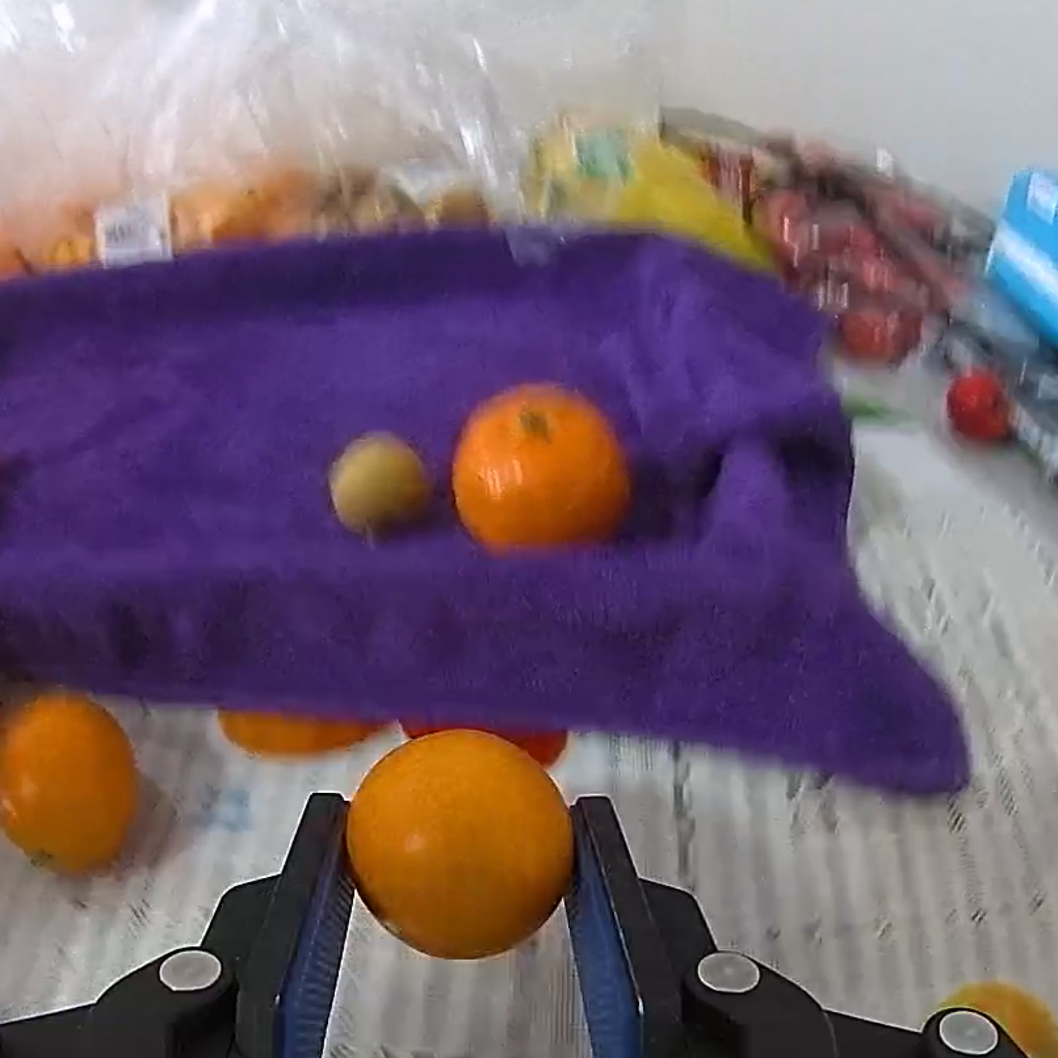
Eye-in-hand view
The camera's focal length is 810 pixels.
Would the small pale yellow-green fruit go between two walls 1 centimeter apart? no
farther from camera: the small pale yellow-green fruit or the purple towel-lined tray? the purple towel-lined tray
